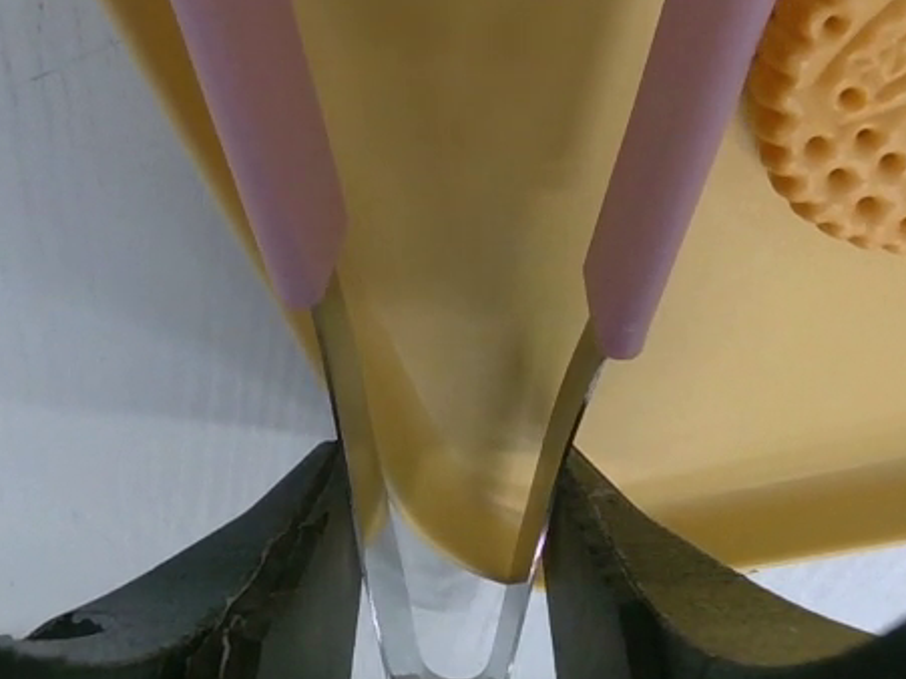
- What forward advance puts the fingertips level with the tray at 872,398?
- 0.007 m
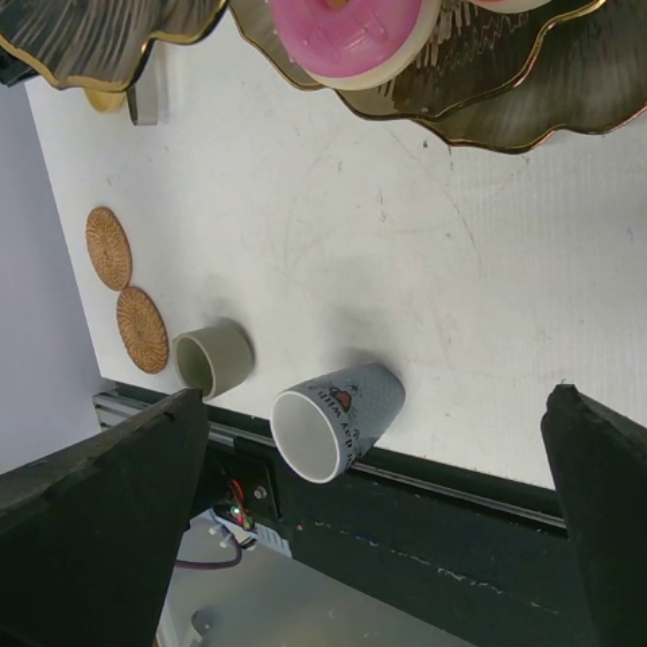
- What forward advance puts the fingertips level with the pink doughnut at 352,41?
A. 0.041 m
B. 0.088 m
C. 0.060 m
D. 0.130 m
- D
